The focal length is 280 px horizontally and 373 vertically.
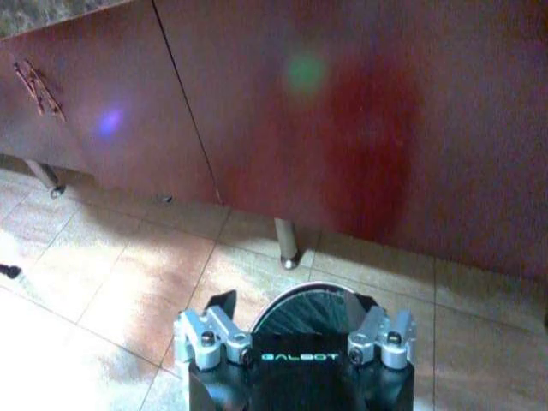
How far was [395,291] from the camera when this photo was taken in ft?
2.19

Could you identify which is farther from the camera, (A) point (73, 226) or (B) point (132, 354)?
(A) point (73, 226)

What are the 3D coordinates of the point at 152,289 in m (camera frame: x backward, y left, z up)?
(-0.818, 0.367, -0.175)

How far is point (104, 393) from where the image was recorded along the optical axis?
2.229ft

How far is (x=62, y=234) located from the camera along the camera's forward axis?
0.99 m

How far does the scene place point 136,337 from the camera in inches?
29.39

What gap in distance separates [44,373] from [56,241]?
15.31 inches

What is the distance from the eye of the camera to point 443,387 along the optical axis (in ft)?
1.79

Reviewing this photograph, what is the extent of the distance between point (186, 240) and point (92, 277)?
306mm

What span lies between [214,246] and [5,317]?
2.121 ft

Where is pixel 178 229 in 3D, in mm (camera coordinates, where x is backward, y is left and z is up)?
(-929, 330, -46)

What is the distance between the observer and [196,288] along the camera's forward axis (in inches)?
31.35

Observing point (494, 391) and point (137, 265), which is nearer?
point (494, 391)

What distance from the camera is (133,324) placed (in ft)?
2.52

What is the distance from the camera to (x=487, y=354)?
0.57m

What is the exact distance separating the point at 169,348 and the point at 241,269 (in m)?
0.24

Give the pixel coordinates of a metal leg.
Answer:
(288, 248)
